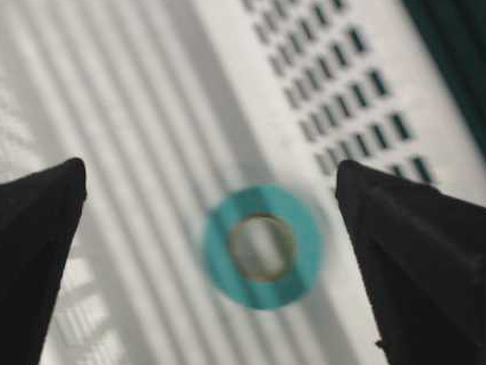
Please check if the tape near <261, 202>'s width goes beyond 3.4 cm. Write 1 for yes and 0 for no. 1
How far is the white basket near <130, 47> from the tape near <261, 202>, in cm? 9.3 cm
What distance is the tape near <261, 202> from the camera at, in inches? 12.6 in
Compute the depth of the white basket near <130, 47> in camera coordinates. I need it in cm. 33.7 cm
